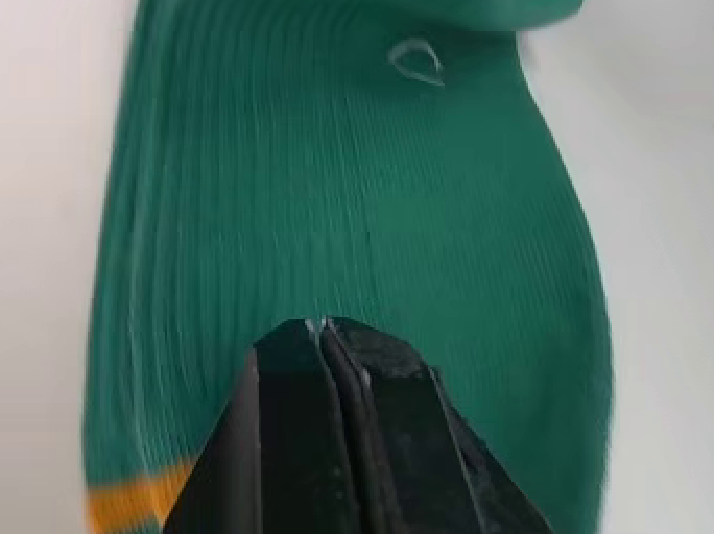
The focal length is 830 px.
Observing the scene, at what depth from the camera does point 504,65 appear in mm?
159

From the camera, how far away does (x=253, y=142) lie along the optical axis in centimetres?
12.2

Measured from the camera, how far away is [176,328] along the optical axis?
10.5 centimetres

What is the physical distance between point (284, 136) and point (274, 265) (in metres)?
0.022

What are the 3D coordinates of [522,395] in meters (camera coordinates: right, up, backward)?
(0.024, -0.019, -0.124)

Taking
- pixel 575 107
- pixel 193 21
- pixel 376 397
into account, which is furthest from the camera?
pixel 575 107

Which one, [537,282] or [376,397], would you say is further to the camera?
[537,282]

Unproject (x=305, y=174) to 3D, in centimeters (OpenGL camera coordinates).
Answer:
(-0.8, 1.4, -12.3)

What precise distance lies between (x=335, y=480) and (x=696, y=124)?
0.153m

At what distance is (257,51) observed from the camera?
126 millimetres

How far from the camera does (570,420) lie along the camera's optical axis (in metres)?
0.126

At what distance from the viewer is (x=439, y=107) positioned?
142 millimetres

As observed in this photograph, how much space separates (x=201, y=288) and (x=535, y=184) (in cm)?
6.4

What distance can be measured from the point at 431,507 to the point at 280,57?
0.276 feet

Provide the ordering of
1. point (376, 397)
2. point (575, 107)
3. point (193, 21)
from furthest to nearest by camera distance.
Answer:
point (575, 107) > point (193, 21) > point (376, 397)

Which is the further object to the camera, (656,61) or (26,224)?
(656,61)

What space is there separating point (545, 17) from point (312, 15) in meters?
0.081

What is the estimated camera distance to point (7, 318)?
0.137 metres

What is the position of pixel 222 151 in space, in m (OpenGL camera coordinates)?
(-0.020, 0.017, -0.119)

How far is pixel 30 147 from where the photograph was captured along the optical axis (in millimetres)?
155

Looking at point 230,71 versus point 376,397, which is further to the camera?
point 230,71

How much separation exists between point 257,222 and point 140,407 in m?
0.031

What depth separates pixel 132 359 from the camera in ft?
0.349
